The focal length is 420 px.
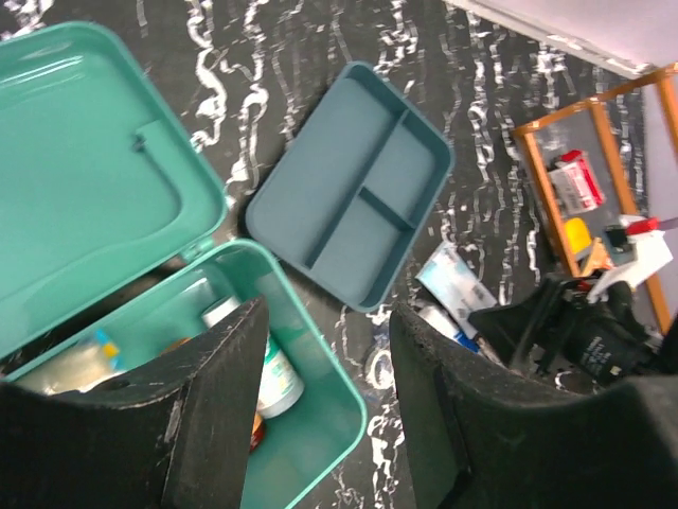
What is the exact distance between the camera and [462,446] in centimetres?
6.6

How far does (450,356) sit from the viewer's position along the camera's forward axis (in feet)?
0.30

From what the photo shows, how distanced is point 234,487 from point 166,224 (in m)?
0.18

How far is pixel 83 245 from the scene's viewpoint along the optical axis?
236 millimetres

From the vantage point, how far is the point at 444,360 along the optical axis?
3.57 inches

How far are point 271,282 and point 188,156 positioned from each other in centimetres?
9.5

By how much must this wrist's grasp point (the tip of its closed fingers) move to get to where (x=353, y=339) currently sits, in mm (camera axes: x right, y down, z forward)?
(24, 63, 267)

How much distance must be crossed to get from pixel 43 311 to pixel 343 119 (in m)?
0.32

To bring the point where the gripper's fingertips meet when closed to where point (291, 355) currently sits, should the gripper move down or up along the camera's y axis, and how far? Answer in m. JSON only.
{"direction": "down", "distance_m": 0.059}

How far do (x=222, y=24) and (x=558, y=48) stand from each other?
0.50m

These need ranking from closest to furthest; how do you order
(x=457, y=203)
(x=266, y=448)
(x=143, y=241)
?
(x=143, y=241)
(x=266, y=448)
(x=457, y=203)

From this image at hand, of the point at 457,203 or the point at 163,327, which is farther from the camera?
the point at 457,203

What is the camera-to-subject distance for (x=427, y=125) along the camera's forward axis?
443mm

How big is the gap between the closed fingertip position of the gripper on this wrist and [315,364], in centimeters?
15.8

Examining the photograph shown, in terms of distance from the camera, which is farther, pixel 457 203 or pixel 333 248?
pixel 457 203

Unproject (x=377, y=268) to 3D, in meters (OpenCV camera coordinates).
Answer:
(0.048, 0.012, 0.430)

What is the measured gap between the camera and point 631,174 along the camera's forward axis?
660 millimetres

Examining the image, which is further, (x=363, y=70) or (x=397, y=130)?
(x=397, y=130)

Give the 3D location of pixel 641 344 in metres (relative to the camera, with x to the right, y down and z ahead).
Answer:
(0.242, 0.068, 0.320)

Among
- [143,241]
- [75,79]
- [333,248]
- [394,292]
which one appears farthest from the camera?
[394,292]

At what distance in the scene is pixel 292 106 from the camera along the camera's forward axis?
40.5cm

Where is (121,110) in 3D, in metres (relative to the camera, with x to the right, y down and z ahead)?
(-0.135, -0.094, 0.264)

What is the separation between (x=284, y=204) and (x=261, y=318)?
26.0cm

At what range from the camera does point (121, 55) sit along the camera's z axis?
256 millimetres

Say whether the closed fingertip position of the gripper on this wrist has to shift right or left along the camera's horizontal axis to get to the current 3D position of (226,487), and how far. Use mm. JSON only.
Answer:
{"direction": "left", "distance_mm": 23}

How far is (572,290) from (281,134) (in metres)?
0.29

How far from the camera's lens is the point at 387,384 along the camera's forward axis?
1.363 feet
